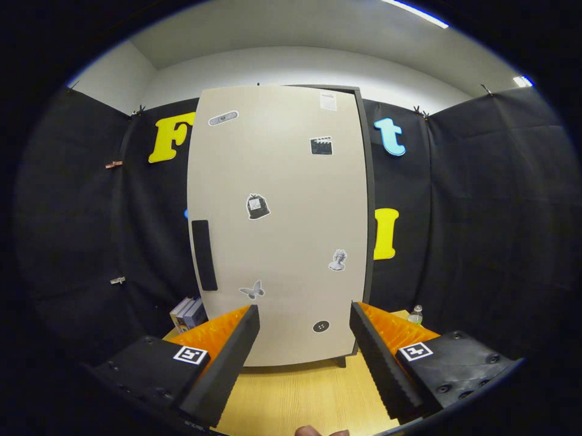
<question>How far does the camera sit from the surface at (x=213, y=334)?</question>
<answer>9.5 centimeters</answer>
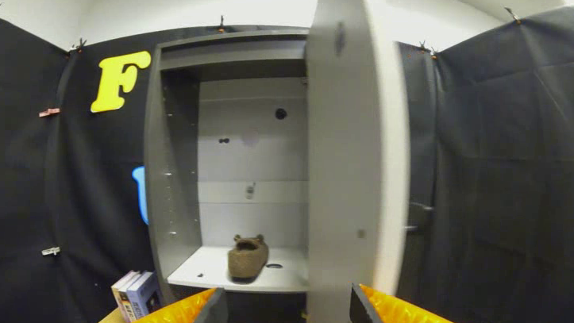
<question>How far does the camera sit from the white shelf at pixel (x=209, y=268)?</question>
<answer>56.5 centimeters</answer>
